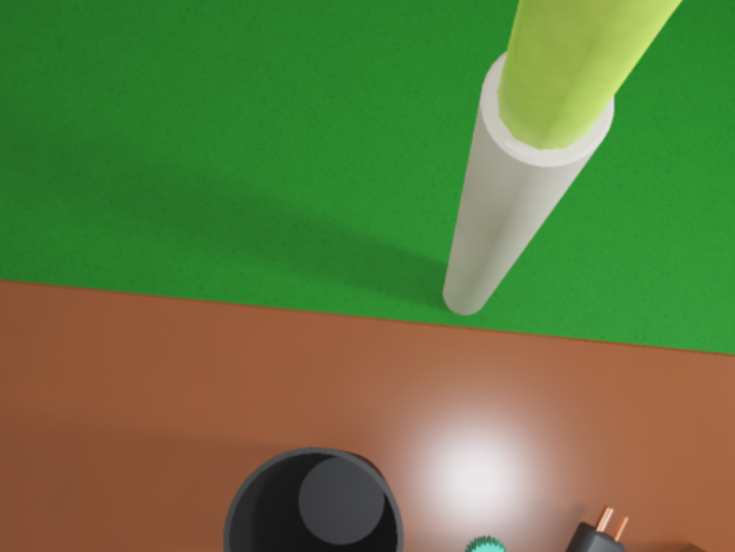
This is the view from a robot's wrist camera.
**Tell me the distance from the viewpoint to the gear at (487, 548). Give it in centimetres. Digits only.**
38.8

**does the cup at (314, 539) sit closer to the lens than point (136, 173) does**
yes

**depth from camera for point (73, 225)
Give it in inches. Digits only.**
55.9

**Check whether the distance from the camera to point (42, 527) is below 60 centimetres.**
yes

